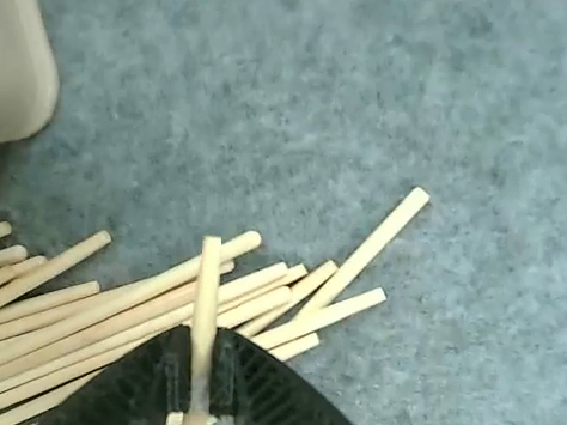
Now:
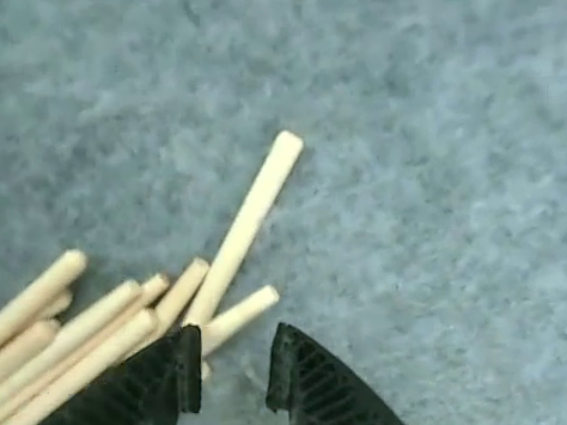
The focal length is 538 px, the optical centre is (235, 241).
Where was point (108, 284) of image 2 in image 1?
[261, 263]
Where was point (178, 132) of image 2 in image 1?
[345, 171]
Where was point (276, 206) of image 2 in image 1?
[397, 237]
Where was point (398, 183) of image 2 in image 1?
[482, 242]
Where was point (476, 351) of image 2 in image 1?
[505, 379]
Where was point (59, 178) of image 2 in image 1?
[254, 183]
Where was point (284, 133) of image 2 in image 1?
[418, 189]
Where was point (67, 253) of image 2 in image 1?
[241, 234]
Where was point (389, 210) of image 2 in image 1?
[471, 259]
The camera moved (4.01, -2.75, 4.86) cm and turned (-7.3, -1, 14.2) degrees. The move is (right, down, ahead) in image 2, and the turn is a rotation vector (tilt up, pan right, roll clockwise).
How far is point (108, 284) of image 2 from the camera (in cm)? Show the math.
Same point in image 1: (261, 263)
Lens distortion: small
Without the rotation = (261, 263) rotated by (7.3, 1, -14.2) degrees = (267, 187)
Shift in x = 267 - 108 = 159 px
Pixels from centre = 267 - 235 = 32 px
Depth = (focal length * move right - pixels from centre * move ahead) / shift = (538 * 4.01 - 32 * 4.86) / 159 = (2157.38 - 155.52) / 159 = 2001.86 / 159 = 12.6 cm
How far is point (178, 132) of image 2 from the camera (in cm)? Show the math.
Same point in image 1: (345, 171)
Lens distortion: small
Without the rotation = (345, 171) rotated by (7.3, 1, -14.2) degrees = (328, 73)
Shift in x = 328 - 178 = 150 px
Pixels from centre = 328 - 235 = 93 px
Depth = (focal length * move right - pixels from centre * move ahead) / shift = (538 * 4.01 - 93 * 4.86) / 150 = (2157.38 - 451.98) / 150 = 1705.4 / 150 = 11.4 cm
